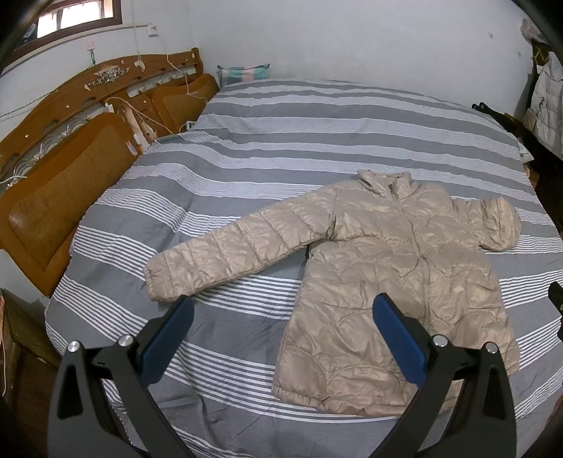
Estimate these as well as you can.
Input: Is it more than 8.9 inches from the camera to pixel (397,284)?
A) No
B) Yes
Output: B) Yes
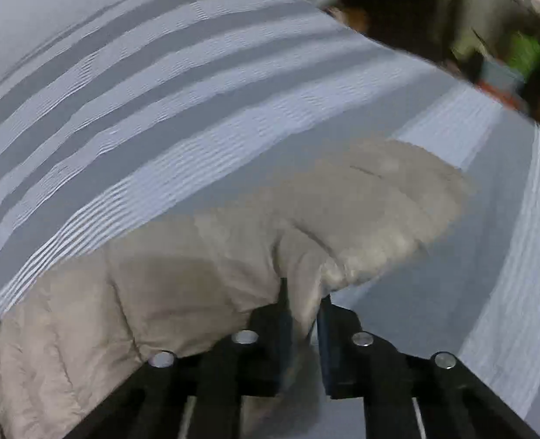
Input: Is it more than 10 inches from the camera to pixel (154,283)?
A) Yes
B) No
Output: B) No
